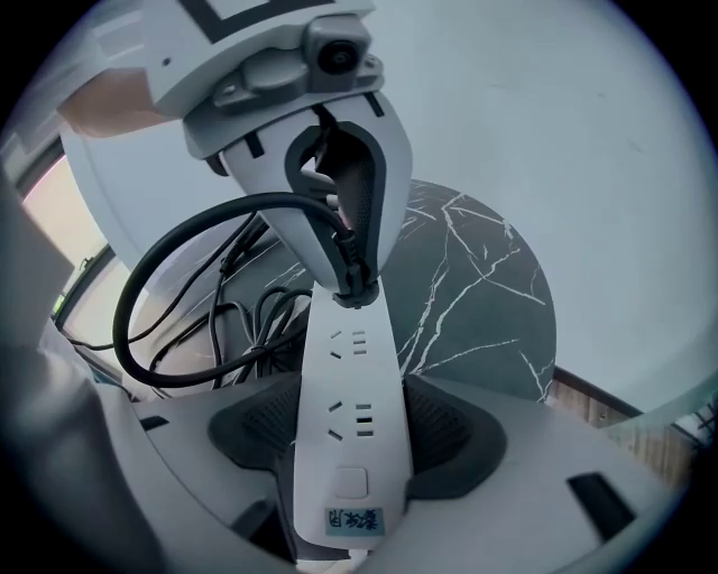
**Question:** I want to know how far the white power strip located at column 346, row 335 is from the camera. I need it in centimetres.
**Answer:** It's roughly 10.1 centimeters from the lens.

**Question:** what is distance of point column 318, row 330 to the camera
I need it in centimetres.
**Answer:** 10.4 centimeters from the camera.

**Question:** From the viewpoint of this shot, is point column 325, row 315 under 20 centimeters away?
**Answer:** Yes.

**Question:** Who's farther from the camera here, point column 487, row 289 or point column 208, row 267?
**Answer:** Point column 208, row 267, by depth.

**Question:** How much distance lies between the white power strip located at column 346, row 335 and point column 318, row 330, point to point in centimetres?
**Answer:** Roughly 1.8 centimeters.

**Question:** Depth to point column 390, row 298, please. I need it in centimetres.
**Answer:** It's roughly 15.1 centimeters from the lens.

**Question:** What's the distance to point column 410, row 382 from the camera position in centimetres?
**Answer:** Point column 410, row 382 sits about 7.8 centimeters away.

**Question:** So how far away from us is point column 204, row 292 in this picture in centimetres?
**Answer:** Maybe 19.2 centimeters.

